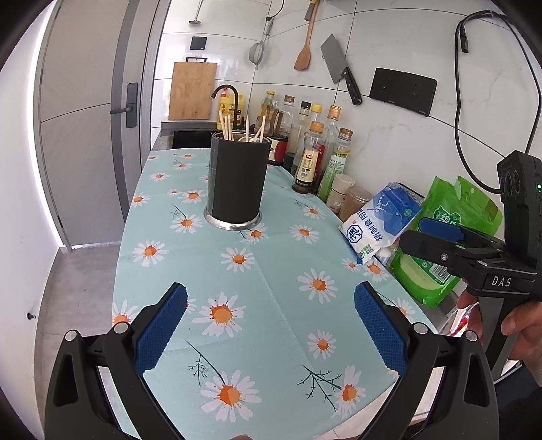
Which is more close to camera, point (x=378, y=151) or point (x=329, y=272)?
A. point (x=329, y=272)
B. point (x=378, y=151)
A

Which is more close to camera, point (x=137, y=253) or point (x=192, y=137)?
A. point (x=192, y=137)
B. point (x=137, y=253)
B

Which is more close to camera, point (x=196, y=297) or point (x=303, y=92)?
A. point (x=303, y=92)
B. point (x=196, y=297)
B

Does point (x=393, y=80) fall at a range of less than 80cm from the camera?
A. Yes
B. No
A

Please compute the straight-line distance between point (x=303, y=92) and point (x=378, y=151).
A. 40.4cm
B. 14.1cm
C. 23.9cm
A

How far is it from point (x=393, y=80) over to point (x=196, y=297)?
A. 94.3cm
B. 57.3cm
B

